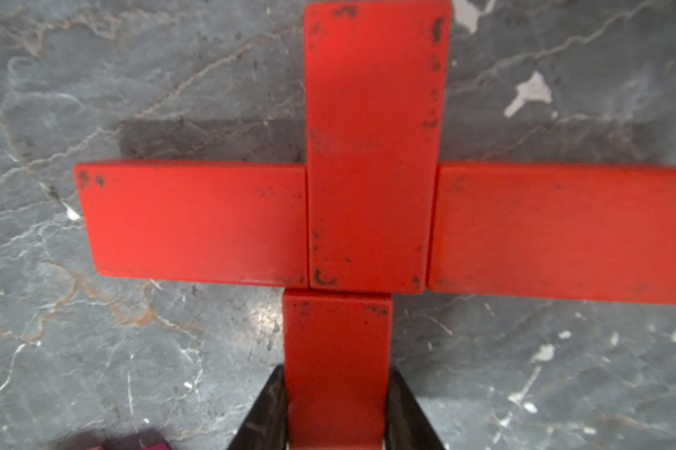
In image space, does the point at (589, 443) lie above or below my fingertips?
below
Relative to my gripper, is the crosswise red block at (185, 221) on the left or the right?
left
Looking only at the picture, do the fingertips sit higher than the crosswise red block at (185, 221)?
no
